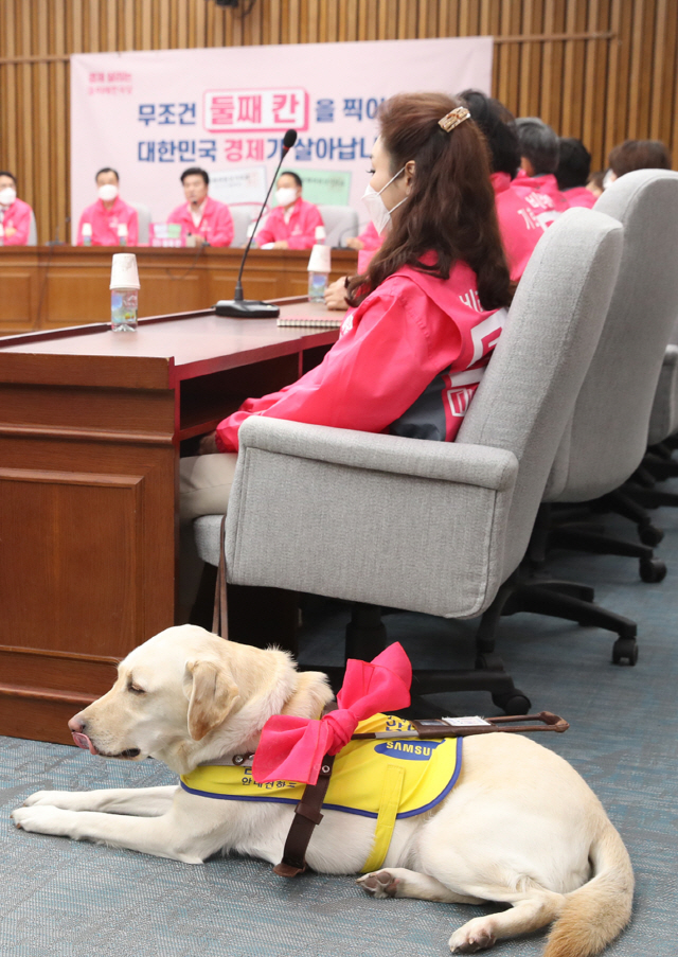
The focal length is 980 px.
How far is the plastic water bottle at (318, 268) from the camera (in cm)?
379.1
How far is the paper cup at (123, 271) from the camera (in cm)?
226.0
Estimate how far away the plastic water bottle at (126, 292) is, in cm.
227.1
